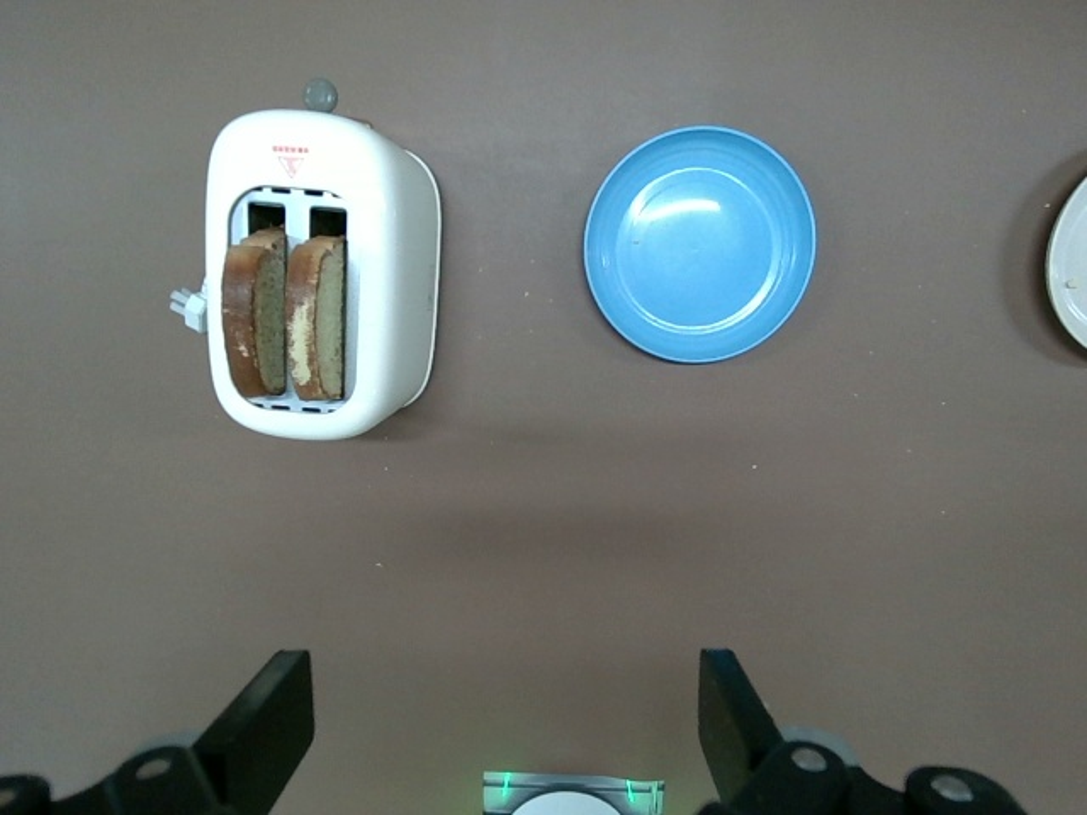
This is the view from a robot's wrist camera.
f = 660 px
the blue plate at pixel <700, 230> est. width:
0.20 m.
